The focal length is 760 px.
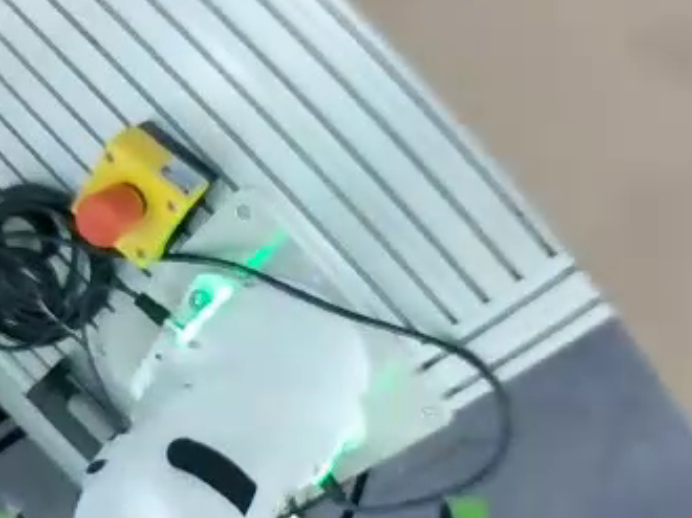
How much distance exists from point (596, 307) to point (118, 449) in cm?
33.7

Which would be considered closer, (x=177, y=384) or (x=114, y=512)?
(x=114, y=512)

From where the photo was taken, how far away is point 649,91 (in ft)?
1.075

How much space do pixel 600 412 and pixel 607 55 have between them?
1212 mm

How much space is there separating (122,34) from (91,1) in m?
0.038

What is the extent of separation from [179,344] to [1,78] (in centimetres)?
28.6

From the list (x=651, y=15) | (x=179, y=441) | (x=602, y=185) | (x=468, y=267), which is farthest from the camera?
(x=468, y=267)

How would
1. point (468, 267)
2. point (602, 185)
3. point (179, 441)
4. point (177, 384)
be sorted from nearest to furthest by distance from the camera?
point (602, 185), point (179, 441), point (177, 384), point (468, 267)

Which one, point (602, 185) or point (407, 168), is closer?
point (602, 185)

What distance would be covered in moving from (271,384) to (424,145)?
191 mm

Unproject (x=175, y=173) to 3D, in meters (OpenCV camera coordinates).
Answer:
(-0.121, -0.063, 0.534)

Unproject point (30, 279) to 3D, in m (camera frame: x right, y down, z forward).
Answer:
(-0.275, 0.017, 0.626)

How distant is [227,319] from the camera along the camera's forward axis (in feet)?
1.767

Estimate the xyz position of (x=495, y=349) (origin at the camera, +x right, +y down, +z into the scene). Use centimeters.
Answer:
(11.4, 6.6, 56.2)

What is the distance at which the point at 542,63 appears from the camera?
1.110 ft

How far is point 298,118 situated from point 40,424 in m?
0.433

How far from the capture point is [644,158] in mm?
342

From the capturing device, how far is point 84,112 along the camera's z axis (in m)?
0.579

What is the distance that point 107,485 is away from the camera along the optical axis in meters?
0.389

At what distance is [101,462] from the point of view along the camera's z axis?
0.409 m

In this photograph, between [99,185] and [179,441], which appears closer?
[179,441]

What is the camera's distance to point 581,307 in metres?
0.527

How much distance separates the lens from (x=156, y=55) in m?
0.542
